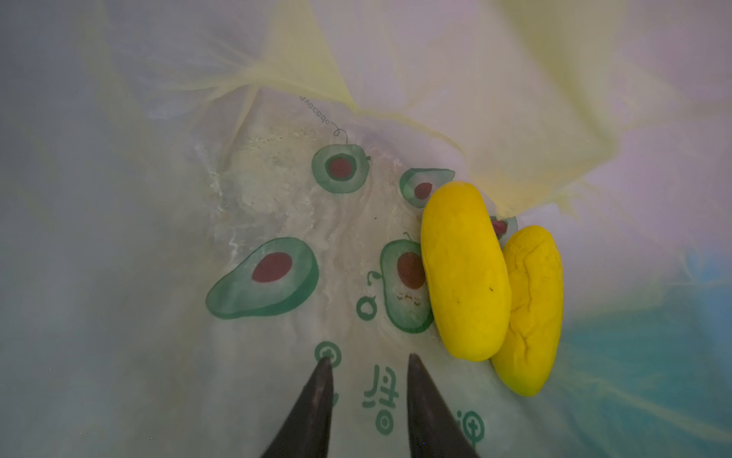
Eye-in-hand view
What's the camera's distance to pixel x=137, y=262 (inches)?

5.2 inches

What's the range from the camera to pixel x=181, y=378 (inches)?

4.9 inches

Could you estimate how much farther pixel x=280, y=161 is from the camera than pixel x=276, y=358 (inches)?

1.7 inches

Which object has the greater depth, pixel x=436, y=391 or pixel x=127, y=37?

pixel x=127, y=37

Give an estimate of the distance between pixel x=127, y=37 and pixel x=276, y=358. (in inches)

8.7 inches

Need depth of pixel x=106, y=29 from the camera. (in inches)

6.6 inches

